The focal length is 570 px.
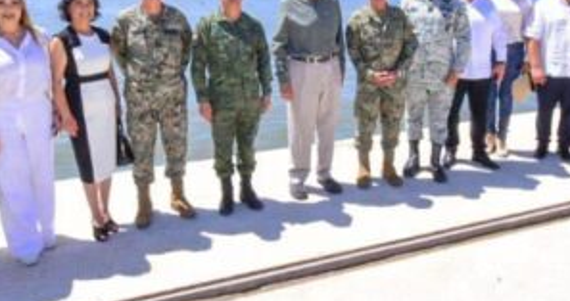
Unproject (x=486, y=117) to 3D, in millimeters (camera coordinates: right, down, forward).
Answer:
(1690, -286, 4741)

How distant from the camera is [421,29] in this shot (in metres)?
4.22

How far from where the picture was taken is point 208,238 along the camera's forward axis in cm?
364

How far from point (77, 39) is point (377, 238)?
2160mm

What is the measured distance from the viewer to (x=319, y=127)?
421 cm

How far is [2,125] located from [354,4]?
38111mm

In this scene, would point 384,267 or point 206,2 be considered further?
point 206,2

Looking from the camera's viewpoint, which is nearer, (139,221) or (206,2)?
(139,221)

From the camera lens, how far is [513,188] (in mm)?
4304

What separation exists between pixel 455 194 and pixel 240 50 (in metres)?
1.90

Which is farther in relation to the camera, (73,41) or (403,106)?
(403,106)

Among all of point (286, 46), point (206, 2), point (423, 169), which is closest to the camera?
point (286, 46)

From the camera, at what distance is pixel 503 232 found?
146 inches

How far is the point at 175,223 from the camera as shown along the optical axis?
3863mm

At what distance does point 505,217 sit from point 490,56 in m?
1.40

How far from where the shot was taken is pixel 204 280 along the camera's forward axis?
10.3 feet

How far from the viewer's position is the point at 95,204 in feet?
11.8

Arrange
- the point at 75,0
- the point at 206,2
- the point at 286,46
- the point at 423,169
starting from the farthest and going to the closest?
the point at 206,2 > the point at 423,169 > the point at 286,46 > the point at 75,0

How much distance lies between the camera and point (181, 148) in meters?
3.81

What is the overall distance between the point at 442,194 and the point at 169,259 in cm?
203

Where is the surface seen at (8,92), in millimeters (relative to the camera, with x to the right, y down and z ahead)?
(-1481, -317, 3043)

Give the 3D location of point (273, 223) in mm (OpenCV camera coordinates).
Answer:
(-71, 462, 3831)

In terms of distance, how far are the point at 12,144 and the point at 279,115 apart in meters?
6.89
